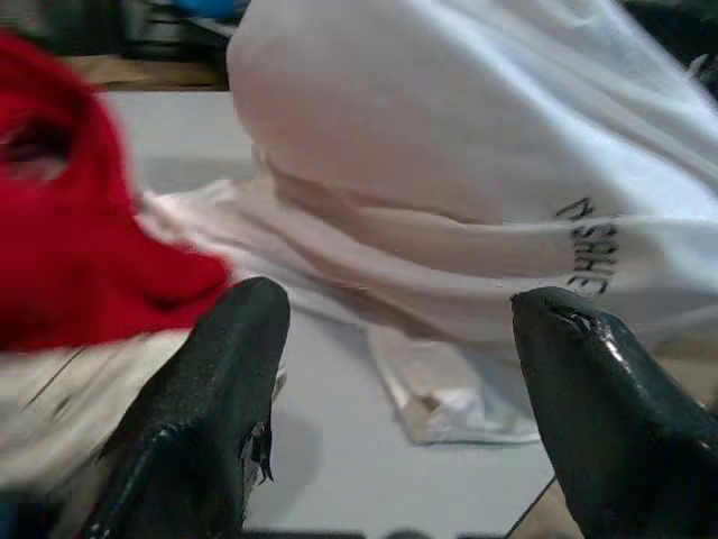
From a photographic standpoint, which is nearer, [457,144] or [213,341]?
[213,341]

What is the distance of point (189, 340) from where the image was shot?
0.07m

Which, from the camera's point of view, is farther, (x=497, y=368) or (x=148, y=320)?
(x=497, y=368)

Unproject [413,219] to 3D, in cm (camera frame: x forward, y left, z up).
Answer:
(26.5, -3.0, 2.9)

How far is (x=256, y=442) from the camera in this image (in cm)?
7.9

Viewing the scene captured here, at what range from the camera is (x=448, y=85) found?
0.23 metres

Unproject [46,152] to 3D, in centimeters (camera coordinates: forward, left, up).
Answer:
(25.0, 17.5, 6.6)

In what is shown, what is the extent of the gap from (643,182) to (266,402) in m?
0.20

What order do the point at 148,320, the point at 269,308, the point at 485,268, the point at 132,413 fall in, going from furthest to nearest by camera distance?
the point at 485,268 → the point at 148,320 → the point at 269,308 → the point at 132,413

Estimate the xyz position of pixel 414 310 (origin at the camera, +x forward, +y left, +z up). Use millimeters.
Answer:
(287, -33, -25)

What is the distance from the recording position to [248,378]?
0.07 metres

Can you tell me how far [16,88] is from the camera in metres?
0.24

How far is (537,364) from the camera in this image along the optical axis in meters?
0.09

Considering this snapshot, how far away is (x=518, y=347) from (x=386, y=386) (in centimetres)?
15.5

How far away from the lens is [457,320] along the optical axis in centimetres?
27.5

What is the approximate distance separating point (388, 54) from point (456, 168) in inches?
2.75

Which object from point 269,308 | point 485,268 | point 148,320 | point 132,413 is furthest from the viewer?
point 485,268

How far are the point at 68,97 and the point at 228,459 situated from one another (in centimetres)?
25.3

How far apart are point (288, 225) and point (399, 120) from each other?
4.68 inches

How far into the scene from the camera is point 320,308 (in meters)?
0.29

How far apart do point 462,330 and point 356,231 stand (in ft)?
0.31

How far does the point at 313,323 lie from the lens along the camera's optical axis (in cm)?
28.2

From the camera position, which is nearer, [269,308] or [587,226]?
[269,308]
